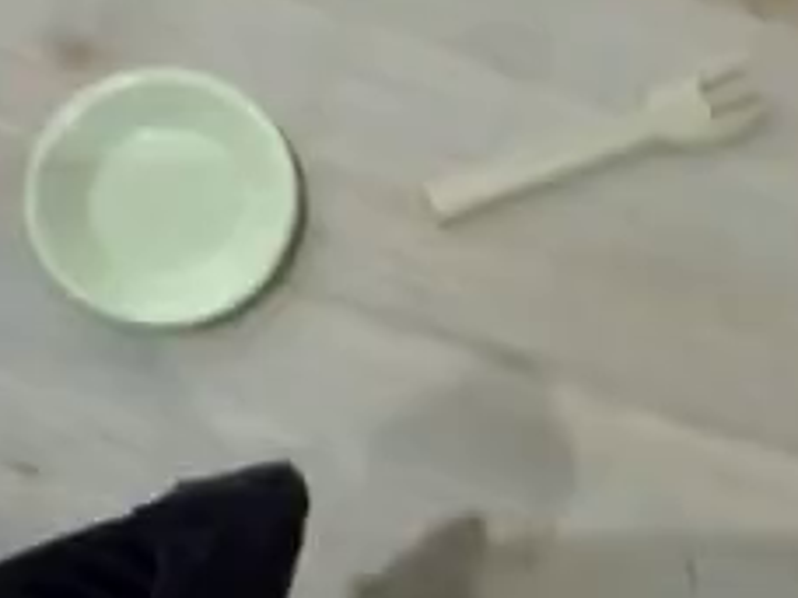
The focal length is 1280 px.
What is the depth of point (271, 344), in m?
0.393
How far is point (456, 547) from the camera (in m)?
0.390
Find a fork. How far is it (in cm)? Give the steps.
Location: (596, 148)
Edge pixels: (434, 220), (754, 87)
Size in pixels = √((754 − 434)² + (220 − 87)²) = 347 px
Physical size ≈ 11.2 cm
Distance from the camera = focal length × physical size ÷ size in pixels = 1280 × 11.2 ÷ 347 = 41.3 cm
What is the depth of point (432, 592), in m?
0.387
